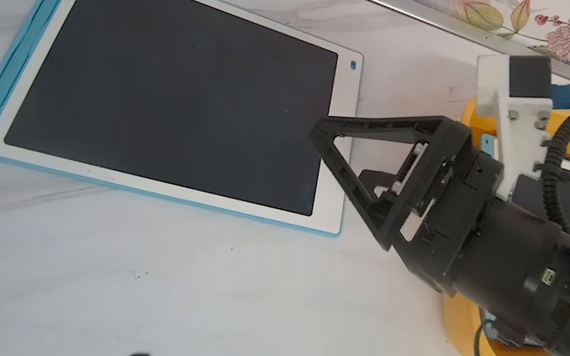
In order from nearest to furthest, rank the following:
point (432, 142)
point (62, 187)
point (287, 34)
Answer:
1. point (432, 142)
2. point (62, 187)
3. point (287, 34)

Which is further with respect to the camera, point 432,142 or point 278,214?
point 278,214

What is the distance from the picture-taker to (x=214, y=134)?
40.6 cm

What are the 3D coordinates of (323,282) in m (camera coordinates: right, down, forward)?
(0.036, 0.081, 0.393)

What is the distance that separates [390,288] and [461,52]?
0.285 m

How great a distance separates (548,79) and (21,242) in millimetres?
359

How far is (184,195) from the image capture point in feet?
1.270

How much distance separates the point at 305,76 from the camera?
17.44 inches

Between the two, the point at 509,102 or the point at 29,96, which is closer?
the point at 509,102

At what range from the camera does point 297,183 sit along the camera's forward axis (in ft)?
1.345

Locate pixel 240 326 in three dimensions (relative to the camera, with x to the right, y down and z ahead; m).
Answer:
(-0.029, 0.103, 0.370)

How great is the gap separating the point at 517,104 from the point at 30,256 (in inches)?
13.10

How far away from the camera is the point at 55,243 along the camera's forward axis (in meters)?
0.361

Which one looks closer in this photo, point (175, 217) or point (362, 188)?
point (362, 188)

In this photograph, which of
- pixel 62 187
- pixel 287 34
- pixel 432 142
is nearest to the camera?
pixel 432 142

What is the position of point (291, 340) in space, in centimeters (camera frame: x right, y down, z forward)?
(1.0, 11.7, 37.4)

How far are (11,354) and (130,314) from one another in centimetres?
6.7

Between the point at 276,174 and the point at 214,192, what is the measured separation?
5.3 cm

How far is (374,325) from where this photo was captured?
0.392 meters

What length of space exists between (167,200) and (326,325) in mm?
158

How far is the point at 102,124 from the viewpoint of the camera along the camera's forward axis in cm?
39.0

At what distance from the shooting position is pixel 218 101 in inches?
16.34

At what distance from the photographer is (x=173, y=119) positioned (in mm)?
402
